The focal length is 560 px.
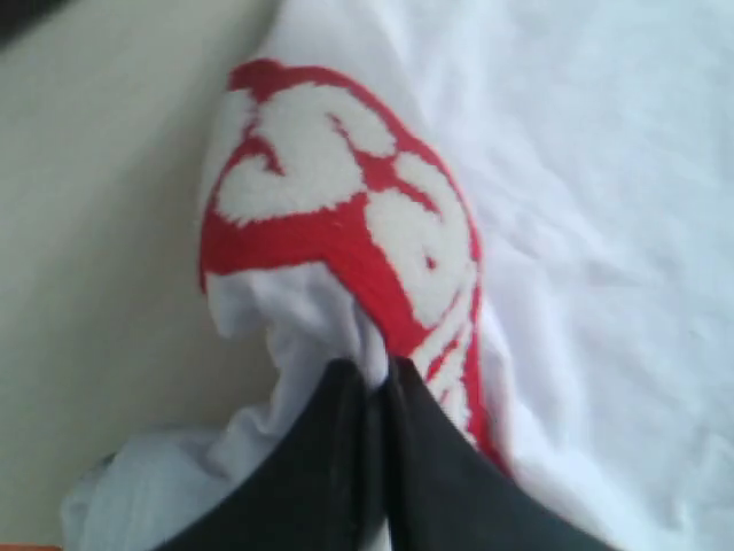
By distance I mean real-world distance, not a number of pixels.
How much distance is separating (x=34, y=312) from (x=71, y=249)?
2.9 centimetres

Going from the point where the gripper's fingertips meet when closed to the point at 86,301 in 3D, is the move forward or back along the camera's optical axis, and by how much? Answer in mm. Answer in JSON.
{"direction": "forward", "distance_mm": 112}

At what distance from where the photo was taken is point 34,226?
239mm

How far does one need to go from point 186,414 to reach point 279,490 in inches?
6.49

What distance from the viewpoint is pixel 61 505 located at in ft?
0.712

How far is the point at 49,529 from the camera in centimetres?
21.7

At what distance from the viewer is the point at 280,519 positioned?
64mm

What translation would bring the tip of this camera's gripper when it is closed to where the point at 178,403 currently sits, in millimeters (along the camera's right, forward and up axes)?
(-74, 102, -28)

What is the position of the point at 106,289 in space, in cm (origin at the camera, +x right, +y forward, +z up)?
(-10.5, 23.2, -1.7)

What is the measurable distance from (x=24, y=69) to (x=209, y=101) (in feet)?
0.280

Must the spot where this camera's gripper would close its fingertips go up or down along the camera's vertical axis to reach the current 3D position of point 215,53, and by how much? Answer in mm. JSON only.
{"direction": "up", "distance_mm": 117}

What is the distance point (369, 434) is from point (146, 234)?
0.554 ft

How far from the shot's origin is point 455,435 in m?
0.085

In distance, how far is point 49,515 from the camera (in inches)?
8.60

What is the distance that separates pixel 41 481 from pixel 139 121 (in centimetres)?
14.9

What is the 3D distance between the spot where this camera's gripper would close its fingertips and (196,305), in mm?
129

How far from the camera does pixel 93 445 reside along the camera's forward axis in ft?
0.727

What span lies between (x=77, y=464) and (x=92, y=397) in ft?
0.083

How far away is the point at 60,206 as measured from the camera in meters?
0.240

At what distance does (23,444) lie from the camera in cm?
22.4

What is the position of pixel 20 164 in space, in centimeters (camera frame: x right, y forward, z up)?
(-14.7, 24.4, 3.6)

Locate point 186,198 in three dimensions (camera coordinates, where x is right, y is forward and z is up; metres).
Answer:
(-0.075, 0.237, 0.021)
